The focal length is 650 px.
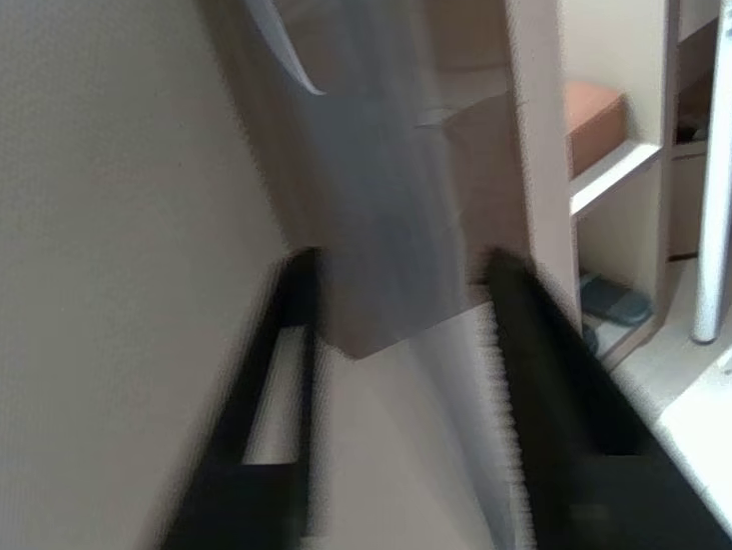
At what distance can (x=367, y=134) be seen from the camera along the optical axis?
0.166m

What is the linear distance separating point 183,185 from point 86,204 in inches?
0.98

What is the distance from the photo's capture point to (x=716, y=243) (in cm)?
110.1

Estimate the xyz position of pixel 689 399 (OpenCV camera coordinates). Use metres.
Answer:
(0.565, 0.219, 1.150)

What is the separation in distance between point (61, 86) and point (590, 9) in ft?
3.061

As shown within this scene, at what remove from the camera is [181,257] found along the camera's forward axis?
0.183m

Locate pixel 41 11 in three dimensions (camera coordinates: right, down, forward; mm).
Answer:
(-70, -57, 139)

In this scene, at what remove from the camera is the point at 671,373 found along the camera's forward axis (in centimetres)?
119.9

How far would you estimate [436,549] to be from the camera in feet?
1.044

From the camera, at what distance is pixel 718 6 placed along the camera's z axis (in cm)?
89.8

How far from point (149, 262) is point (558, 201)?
0.454 ft

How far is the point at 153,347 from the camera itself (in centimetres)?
19.4

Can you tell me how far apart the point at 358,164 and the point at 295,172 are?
17 millimetres

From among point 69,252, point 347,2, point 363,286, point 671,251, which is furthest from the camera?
point 671,251

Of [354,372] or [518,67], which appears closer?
[518,67]

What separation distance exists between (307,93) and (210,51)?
0.026m

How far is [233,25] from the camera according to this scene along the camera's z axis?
0.489 ft

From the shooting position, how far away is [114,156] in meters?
0.162

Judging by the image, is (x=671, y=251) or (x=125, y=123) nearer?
(x=125, y=123)

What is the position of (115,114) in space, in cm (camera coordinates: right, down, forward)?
(-6.1, -3.9, 15.7)

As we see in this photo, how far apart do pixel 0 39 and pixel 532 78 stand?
13.7 centimetres

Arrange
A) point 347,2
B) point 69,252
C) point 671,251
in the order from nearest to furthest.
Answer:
point 347,2
point 69,252
point 671,251
